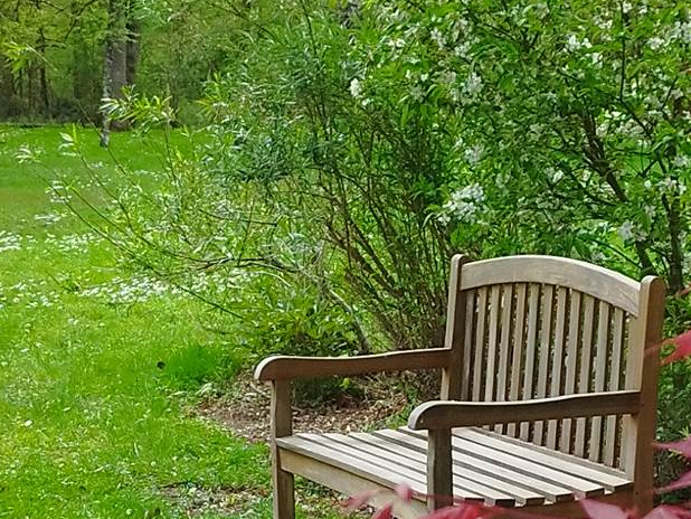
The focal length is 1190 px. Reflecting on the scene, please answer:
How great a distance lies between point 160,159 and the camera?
24.5 feet

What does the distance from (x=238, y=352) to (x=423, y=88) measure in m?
3.17

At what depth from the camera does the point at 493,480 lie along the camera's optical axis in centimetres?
340

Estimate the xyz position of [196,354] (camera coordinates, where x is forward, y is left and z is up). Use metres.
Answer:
(7.66, 0.94, -0.60)

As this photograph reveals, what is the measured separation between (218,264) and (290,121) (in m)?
1.10

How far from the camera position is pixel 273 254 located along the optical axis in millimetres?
6514

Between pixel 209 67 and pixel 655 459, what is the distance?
5.35 metres

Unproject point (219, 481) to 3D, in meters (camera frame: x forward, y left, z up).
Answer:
(5.50, 0.58, -1.02)

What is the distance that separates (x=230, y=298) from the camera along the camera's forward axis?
7181mm

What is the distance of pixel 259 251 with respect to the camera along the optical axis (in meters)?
6.50

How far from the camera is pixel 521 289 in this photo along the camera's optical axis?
4.16 metres

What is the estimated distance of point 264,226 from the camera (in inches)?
252

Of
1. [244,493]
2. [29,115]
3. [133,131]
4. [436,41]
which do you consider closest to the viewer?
[436,41]

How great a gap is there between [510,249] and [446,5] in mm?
971

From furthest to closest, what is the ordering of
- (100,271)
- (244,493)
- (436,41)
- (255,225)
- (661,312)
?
(100,271)
(255,225)
(244,493)
(436,41)
(661,312)

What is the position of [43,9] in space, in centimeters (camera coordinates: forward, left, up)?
(3118, 747, 618)

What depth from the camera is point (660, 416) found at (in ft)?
14.0

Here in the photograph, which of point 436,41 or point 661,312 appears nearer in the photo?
point 661,312

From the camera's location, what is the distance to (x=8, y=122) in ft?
127

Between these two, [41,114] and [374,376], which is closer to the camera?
[374,376]

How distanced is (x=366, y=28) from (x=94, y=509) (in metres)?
2.37

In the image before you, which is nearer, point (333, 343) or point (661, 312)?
point (661, 312)

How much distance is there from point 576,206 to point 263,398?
3.01m
